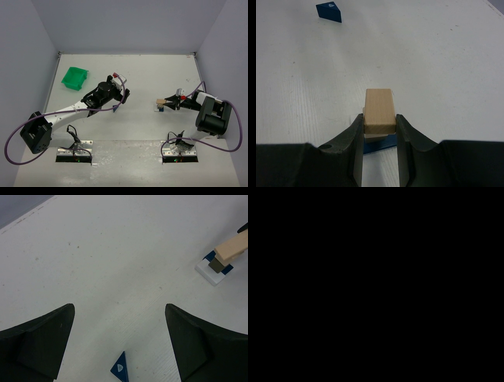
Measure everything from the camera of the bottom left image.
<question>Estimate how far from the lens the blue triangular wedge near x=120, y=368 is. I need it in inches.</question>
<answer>Around 10.3 in</answer>
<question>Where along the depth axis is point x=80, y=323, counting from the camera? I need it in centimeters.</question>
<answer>Around 32.0 cm</answer>
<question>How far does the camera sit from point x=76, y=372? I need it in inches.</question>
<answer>Around 11.3 in</answer>
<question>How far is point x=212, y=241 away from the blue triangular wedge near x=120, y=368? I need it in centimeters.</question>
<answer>Around 36.4 cm</answer>
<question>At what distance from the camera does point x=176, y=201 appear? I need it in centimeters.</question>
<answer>Around 43.3 cm</answer>
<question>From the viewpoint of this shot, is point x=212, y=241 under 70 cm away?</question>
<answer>Yep</answer>
